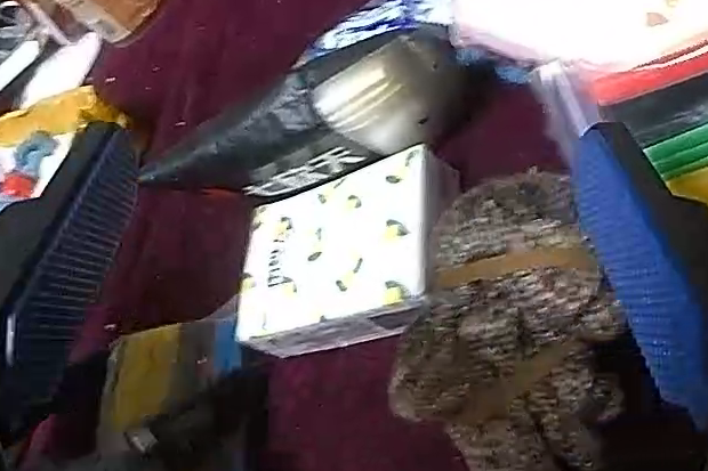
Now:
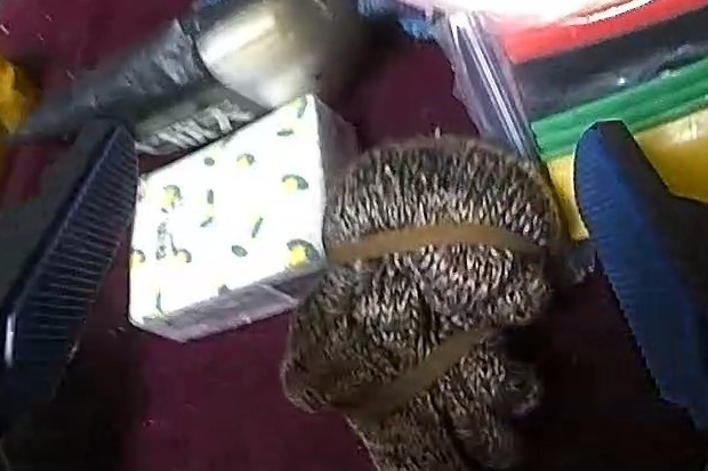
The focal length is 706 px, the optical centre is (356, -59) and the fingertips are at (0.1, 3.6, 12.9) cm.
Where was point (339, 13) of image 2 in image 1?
[441, 64]
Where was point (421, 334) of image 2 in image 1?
[519, 348]
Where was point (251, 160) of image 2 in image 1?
[359, 201]
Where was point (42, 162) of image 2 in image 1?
[153, 204]
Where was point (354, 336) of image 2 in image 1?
[458, 351]
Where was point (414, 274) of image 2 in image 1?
[513, 294]
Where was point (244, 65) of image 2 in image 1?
[356, 114]
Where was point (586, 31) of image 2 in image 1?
[664, 74]
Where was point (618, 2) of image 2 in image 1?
[693, 47]
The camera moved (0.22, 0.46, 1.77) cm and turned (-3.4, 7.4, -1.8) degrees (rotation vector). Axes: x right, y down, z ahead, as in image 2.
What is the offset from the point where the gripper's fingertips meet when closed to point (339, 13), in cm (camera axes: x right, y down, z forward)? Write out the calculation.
In image 1: (441, 64)
Lens distortion: small
With the camera's turn undone = (441, 64) rotated by (3.4, -7.4, 1.8) degrees = (346, 22)
Parallax in y = 22 - 13 = 9 px, too small to triangulate
Depth by eye ≈ 18.5 cm
Right of the camera = (x - centre x) * depth / focal length = (339 - 356) * 18.5 / 706 = -0.4 cm
Down from the camera = (y - centre y) * depth / focal length = (13 - (-59)) * 18.5 / 706 = 1.9 cm
Offset = (right, down, depth) - fingertips = (-0.4, 1.9, 18.5) - (0.1, 3.6, 12.9) = (-0.5, -1.7, 5.6) cm
Between the fingers? no
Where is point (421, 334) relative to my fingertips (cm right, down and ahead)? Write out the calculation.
In image 1: (519, 348)
Lens distortion: too large to triangulate
Depth by eye ≈ 11.3 cm
Right of the camera ≈ 1.2 cm
Down from the camera ≈ 7.1 cm
Offset = (right, down, depth) - fingertips = (1.2, 7.1, 11.3) - (0.1, 3.6, 12.9) = (1.1, 3.5, -1.6) cm
Between the fingers? no
